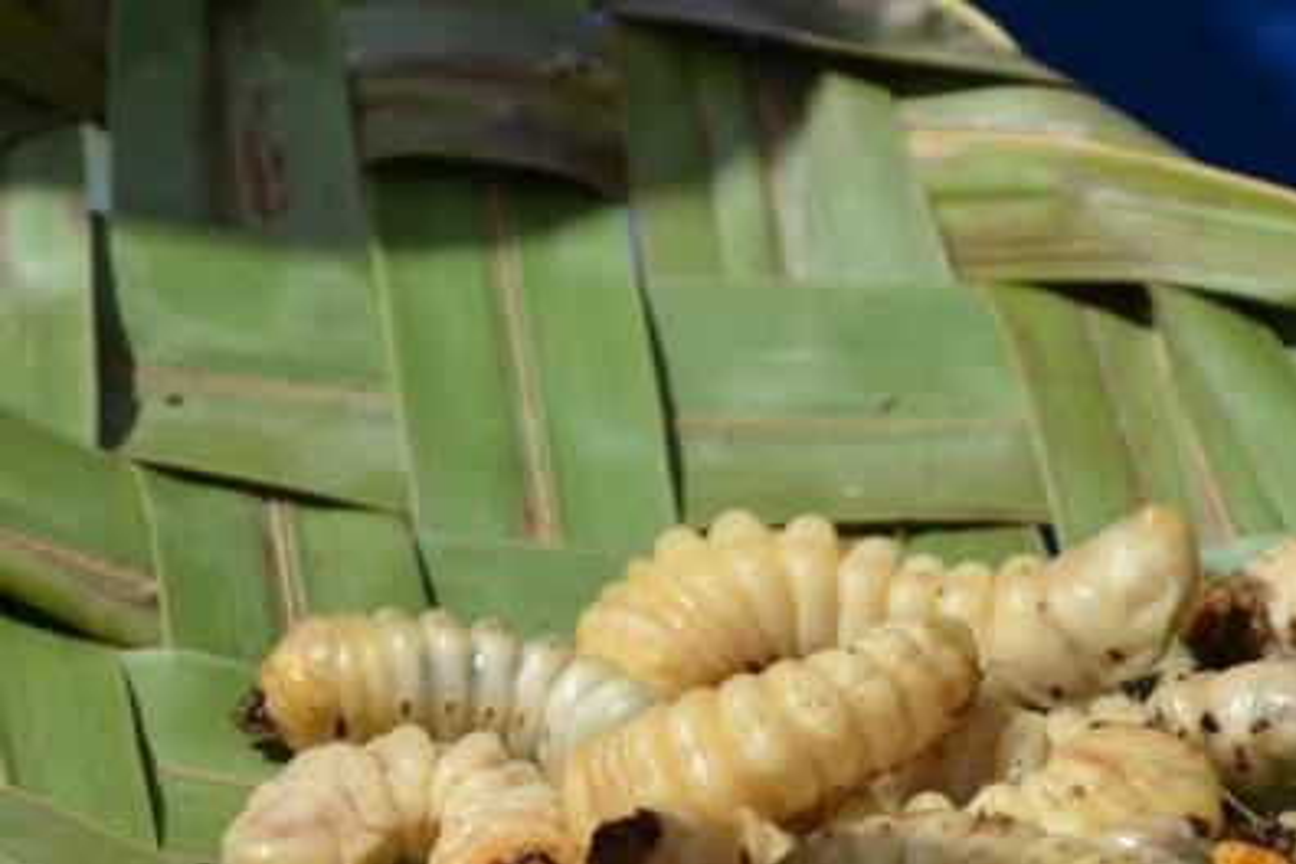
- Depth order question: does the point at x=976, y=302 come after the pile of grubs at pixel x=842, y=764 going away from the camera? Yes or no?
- yes
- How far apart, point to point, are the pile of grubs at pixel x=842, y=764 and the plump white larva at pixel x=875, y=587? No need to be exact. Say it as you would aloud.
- thirty-four millimetres
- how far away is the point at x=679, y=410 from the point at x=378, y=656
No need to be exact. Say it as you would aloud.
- seventy-two millimetres
